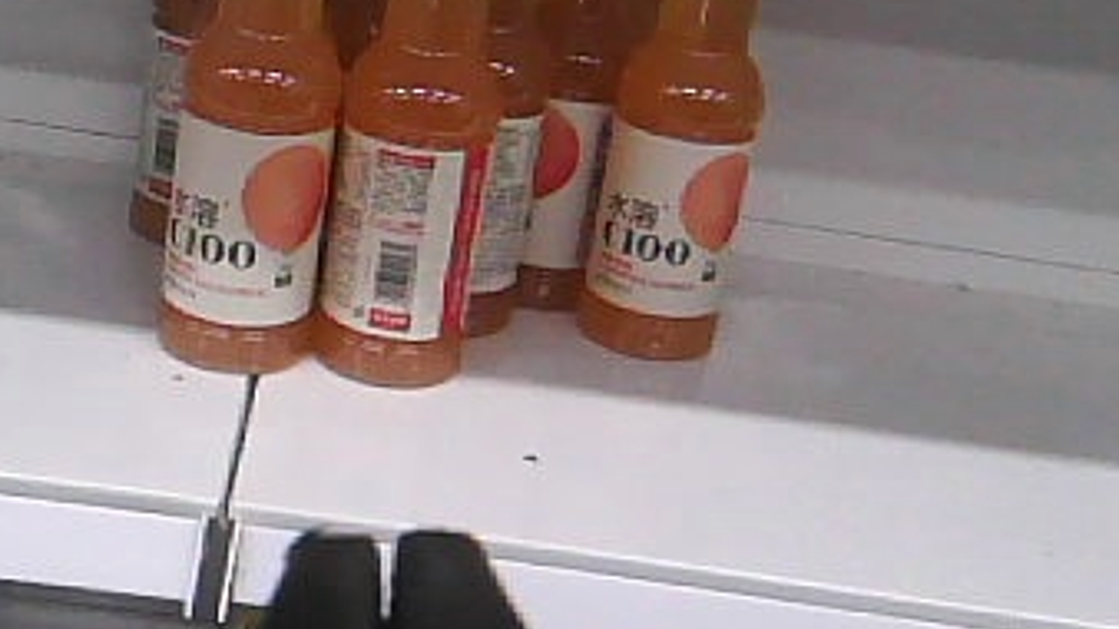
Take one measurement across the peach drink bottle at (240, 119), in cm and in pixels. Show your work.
True size ~ 5.8 cm
Endpoints: (184, 113), (332, 130)
Apparent size = sqrt((332 - 184)**2 + (130 - 113)**2) = 149 px
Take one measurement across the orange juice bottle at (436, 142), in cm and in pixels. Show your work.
True size ~ 5.9 cm
Endpoints: (341, 130), (489, 149)
Apparent size = sqrt((489 - 341)**2 + (149 - 130)**2) = 149 px
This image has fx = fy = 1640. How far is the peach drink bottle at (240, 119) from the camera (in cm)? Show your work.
Depth = focal length * true size / apparent size = 1640 * 5.8 / 149 = 63.8 cm
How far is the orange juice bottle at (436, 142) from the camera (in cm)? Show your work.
Depth = focal length * true size / apparent size = 1640 * 5.9 / 149 = 64.9 cm
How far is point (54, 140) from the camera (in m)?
0.88
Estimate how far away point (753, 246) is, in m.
0.89
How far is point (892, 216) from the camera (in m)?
0.88
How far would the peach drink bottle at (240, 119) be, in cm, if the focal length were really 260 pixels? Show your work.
Depth = focal length * true size / apparent size = 260 * 5.8 / 149 = 10.1 cm
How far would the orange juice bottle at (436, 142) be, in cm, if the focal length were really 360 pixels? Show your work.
Depth = focal length * true size / apparent size = 360 * 5.9 / 149 = 14.3 cm
